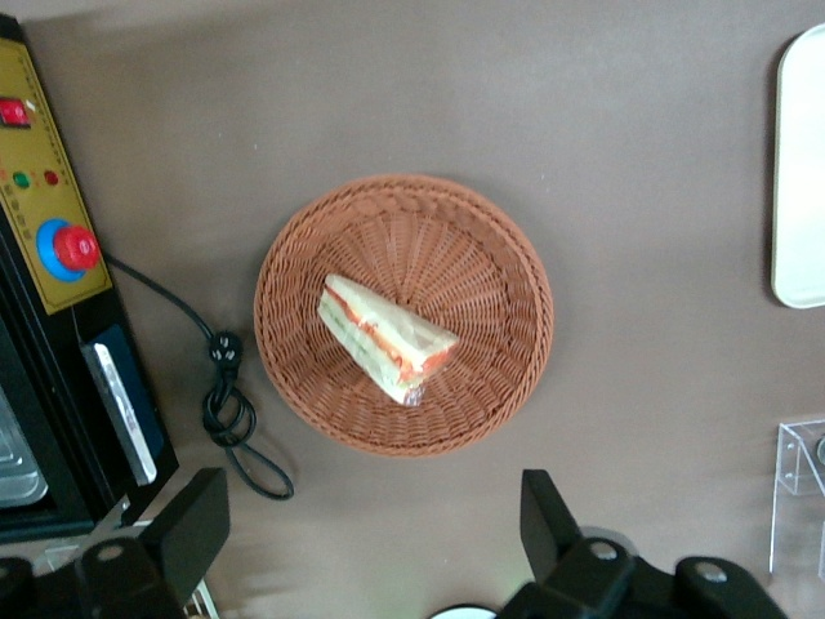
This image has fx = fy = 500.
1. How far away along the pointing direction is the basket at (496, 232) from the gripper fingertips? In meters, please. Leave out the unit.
0.318
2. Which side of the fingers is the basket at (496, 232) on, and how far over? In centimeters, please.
8.9 to the right
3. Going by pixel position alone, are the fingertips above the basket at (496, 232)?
no
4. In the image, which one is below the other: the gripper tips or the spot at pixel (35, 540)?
the spot at pixel (35, 540)
